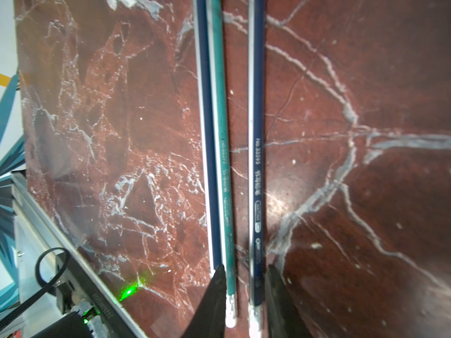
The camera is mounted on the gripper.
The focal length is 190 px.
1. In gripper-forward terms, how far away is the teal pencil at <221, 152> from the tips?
2.8cm
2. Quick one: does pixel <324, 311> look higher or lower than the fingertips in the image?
lower
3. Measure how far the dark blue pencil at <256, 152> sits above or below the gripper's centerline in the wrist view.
up: 5.3cm
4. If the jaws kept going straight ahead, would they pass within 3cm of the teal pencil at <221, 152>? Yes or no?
no
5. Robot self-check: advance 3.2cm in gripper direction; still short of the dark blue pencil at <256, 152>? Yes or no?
no
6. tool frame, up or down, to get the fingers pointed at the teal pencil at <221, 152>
up
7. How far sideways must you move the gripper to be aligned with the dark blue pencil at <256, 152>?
right: 0.5cm
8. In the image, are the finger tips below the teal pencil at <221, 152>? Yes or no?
yes
